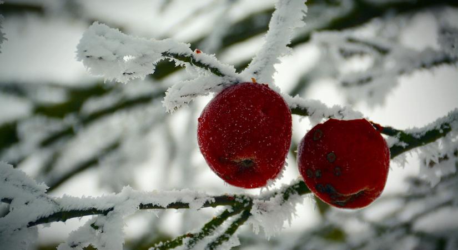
### From where this photo was taken, how far away is the frosted red apple seen at column 246, row 134?
The camera depth at the frosted red apple seen at column 246, row 134 is 21.3 centimetres.

### In terms of distance to the camera, which is greater: point column 24, row 199 or point column 356, row 180?
Of point column 24, row 199 and point column 356, row 180, the camera is farther from point column 356, row 180.

### between point column 369, row 194 and point column 246, row 151 which is further from camera
Checking point column 369, row 194 against point column 246, row 151, the farther from the camera turns out to be point column 369, row 194.

### From point column 356, row 180, how far is point column 369, row 194?
Measured in 3D, the distance from point column 356, row 180 to point column 369, row 194 is 2.2 centimetres.

### Calculate the distance from point column 24, row 199 to the frosted red apple seen at column 246, row 134.
Point column 24, row 199 and the frosted red apple seen at column 246, row 134 sit about 10.6 centimetres from each other.

